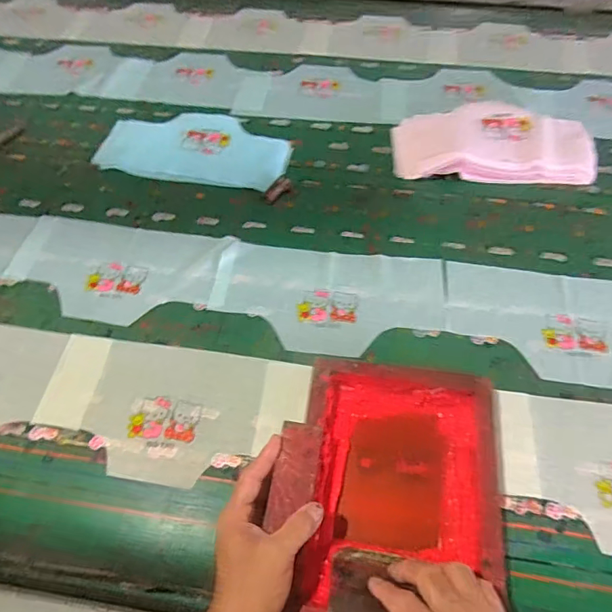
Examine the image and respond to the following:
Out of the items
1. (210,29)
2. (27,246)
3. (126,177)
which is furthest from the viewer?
(210,29)

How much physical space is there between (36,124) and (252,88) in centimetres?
43.2

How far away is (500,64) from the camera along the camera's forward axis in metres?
0.948

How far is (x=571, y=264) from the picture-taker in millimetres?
668

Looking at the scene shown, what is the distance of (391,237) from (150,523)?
50.1 cm

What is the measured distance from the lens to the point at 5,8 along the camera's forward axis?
1.107 metres

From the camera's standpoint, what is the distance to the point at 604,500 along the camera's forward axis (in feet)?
1.634

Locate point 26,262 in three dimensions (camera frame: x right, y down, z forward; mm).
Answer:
(-428, -67, 682)

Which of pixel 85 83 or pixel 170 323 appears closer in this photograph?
pixel 170 323

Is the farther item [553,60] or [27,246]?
[553,60]

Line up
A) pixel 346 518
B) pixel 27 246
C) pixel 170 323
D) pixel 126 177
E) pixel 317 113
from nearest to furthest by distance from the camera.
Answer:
pixel 346 518, pixel 170 323, pixel 27 246, pixel 126 177, pixel 317 113

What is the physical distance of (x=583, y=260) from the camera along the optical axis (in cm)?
67.1

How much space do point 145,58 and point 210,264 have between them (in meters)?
0.624

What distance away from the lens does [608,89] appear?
0.879 metres

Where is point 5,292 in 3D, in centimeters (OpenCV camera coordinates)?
(-44.5, -2.1, 66.0)

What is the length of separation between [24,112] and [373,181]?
0.712 meters

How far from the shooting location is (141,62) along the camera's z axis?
98.3cm

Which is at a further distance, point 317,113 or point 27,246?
point 317,113

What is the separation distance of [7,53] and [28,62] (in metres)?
0.084

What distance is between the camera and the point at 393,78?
0.907 m

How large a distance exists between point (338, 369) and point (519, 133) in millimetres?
536

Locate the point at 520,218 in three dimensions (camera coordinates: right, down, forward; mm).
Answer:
(343, -140, 711)

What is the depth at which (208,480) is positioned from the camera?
513 mm
